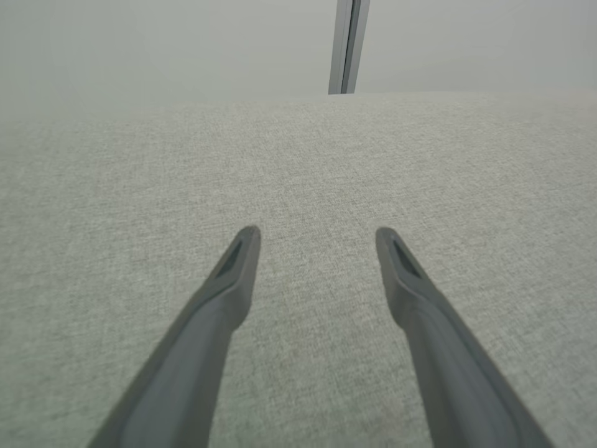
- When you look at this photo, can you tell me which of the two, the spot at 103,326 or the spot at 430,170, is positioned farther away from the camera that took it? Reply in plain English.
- Of the pair the spot at 103,326 and the spot at 430,170, the one farther out is the spot at 430,170.
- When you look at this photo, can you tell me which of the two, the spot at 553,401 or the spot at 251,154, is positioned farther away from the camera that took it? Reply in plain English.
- Of the pair the spot at 553,401 and the spot at 251,154, the one farther out is the spot at 251,154.
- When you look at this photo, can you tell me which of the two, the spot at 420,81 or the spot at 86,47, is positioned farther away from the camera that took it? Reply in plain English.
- Of the pair the spot at 420,81 and the spot at 86,47, the one farther out is the spot at 420,81.
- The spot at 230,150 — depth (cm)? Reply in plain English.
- Seen from the camera, the spot at 230,150 lies at a depth of 22.1 centimeters.
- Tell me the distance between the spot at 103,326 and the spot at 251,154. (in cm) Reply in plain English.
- The distance separating the spot at 103,326 and the spot at 251,154 is roughly 13.6 centimeters.
